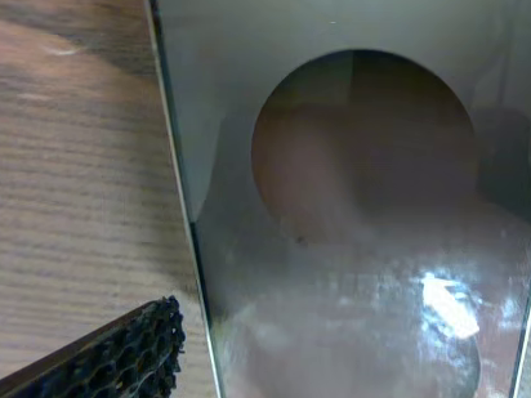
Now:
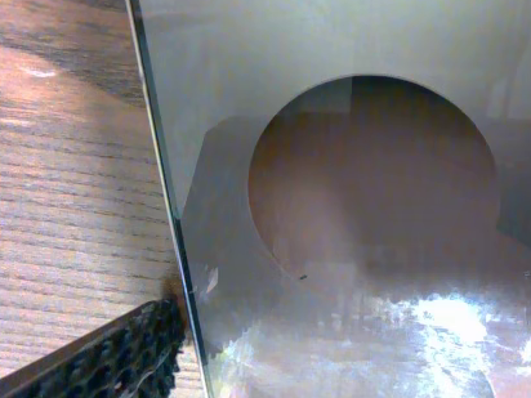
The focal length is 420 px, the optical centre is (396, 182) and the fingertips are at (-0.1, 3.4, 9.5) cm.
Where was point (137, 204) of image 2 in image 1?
[147, 174]
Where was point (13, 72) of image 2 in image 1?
[34, 51]
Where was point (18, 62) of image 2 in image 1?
[39, 41]
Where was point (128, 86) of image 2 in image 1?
[141, 64]
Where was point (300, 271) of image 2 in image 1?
[299, 234]
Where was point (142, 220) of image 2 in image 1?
[152, 190]
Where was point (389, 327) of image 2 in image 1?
[381, 285]
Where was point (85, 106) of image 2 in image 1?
[101, 82]
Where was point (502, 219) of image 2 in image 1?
[482, 183]
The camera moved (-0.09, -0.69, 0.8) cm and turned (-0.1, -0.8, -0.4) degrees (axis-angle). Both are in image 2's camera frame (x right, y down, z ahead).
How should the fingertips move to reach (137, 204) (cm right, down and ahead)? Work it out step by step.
Match in image 1: (147, 174)
Lens distortion: small
Without the rotation = (147, 174) rotated by (0.1, 0.8, 0.4) degrees = (155, 172)
Parallax in y = 172 - 204 = -32 px
Pixels from centre = 172 - 182 = -10 px
Depth = (focal length × move down - pixels from centre × move ahead) / parallax = (420 × (-0.69) - (-10) × 0.8) / (-32) = (-289.8 - (-8)) / (-32) = -281.8 / (-32) = 8.8 cm
Right of the camera = (x - centre x) × depth / focal length = (137 - 396) × 8.8 / 420 = -5.4 cm
Down from the camera = (y - centre y) × depth / focal length = (204 - 182) × 8.8 / 420 = 0.5 cm
Offset = (right, down, depth) - fingertips = (-5.4, 0.5, 8.8) - (-0.1, 3.4, 9.5) = (-5.3, -2.9, -0.7) cm
Between the fingers? no
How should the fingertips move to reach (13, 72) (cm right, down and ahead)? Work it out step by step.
Match in image 1: (34, 51)
Lens distortion: small
Without the rotation = (34, 51) rotated by (0.1, 0.8, 0.4) degrees = (45, 49)
Parallax in x = 45 - 13 = 32 px
Pixels from centre = 45 - 396 = -351 px
Depth = (focal length × move right - pixels from centre × move ahead) / parallax = (420 × (-0.09) - (-351) × 0.8) / 32 = (-37.8 - (-280.8)) / 32 = 243 / 32 = 7.6 cm
Right of the camera = (x - centre x) × depth / focal length = (13 - 396) × 7.6 / 420 = -6.9 cm
Down from the camera = (y - centre y) × depth / focal length = (72 - 182) × 7.6 / 420 = -2.0 cm
Offset = (right, down, depth) - fingertips = (-6.9, -2.0, 7.6) - (-0.1, 3.4, 9.5) = (-6.8, -5.4, -1.9) cm
Between the fingers? no
